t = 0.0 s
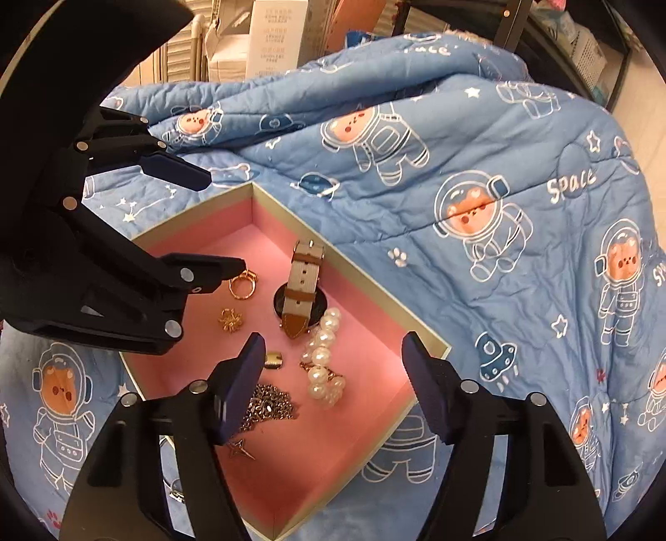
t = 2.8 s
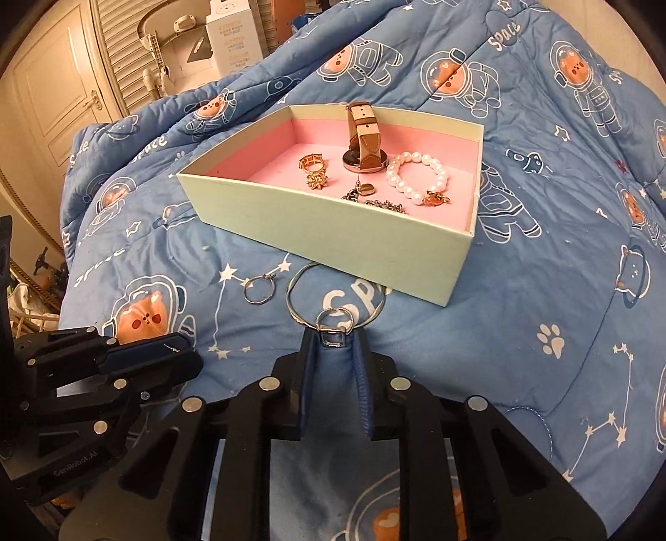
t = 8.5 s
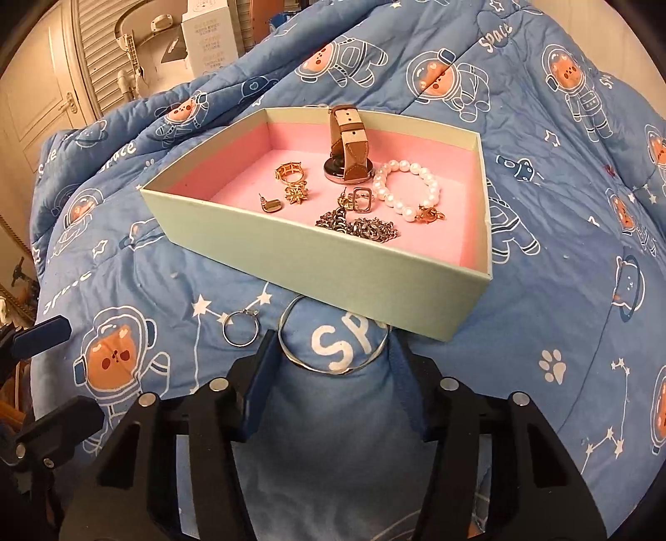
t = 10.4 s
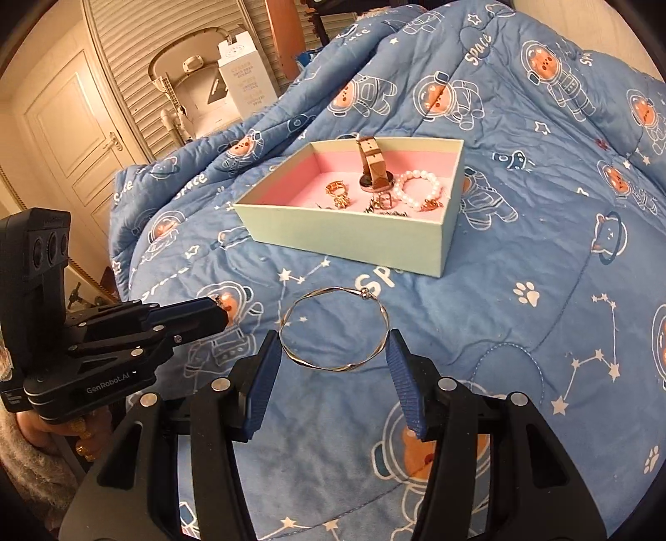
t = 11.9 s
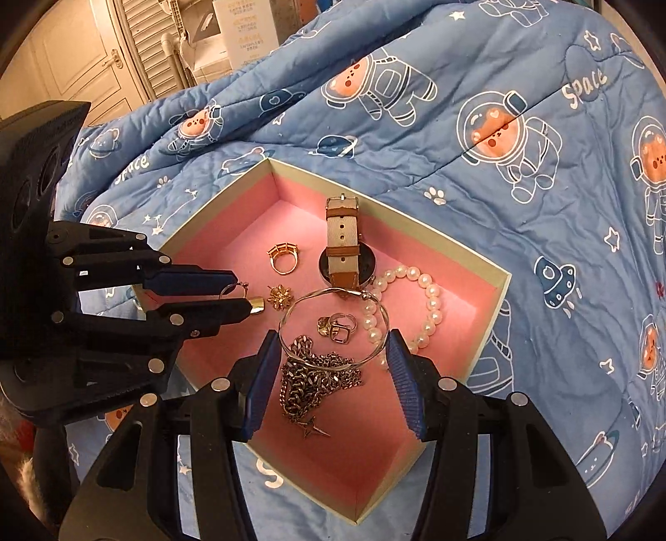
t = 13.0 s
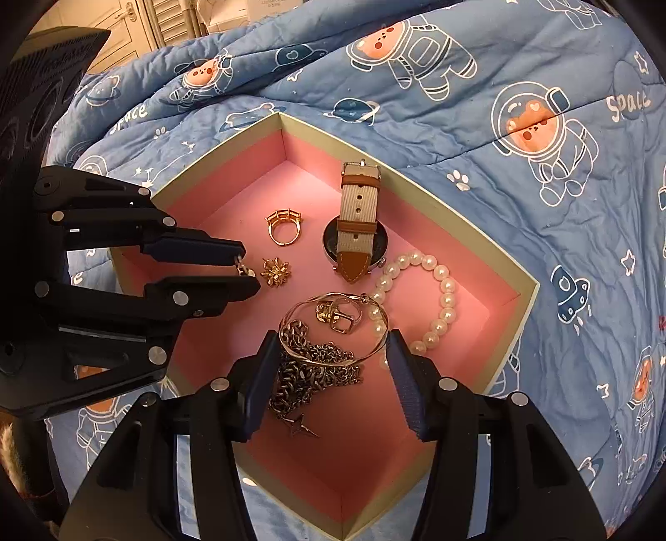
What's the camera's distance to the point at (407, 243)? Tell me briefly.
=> Somewhere near 16.0 centimetres.
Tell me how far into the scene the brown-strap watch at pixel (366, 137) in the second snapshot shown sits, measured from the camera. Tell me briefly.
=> Somewhere near 17.1 centimetres.
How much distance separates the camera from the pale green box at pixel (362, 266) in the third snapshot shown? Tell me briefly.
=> The depth is 9.1 centimetres.
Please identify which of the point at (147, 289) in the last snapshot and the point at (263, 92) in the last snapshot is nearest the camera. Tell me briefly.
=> The point at (147, 289) in the last snapshot is the nearer one.
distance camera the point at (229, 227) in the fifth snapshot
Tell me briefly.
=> The depth is 20.0 centimetres.
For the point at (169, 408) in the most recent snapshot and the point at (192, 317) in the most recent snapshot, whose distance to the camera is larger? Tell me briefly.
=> The point at (192, 317) in the most recent snapshot, by depth.
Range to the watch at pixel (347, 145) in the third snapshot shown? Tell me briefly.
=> I'd estimate 15.6 centimetres.
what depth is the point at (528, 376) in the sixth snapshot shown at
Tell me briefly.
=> It's roughly 11.8 centimetres from the lens.
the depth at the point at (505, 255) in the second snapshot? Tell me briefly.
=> Somewhere near 13.3 centimetres.
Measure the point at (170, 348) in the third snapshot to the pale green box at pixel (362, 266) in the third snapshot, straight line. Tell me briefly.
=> approx 10.8 centimetres
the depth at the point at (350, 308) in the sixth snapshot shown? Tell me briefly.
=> Approximately 14.4 centimetres.
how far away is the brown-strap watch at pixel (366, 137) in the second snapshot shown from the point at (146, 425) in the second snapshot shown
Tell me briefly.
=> I get 23.3 centimetres.
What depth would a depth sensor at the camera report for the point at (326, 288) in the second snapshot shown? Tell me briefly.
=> It's 13.9 centimetres away.
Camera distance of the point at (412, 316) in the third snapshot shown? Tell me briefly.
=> Its depth is about 10.2 centimetres.
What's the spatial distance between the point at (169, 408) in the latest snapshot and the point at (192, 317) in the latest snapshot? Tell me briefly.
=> It's about 4.3 centimetres.
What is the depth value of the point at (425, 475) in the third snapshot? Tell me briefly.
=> Its depth is about 7.2 centimetres.
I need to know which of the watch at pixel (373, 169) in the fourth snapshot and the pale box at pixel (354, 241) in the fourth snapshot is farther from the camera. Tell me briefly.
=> The watch, by depth.
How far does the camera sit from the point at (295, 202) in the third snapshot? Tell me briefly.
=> I'd estimate 18.1 centimetres.
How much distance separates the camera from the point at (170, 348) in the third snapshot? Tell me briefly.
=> Somewhere near 11.2 centimetres.
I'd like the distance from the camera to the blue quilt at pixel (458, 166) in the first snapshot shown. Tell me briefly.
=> The depth is 20.1 centimetres.
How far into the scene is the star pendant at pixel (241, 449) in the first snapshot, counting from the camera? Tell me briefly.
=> About 12.1 centimetres from the camera.
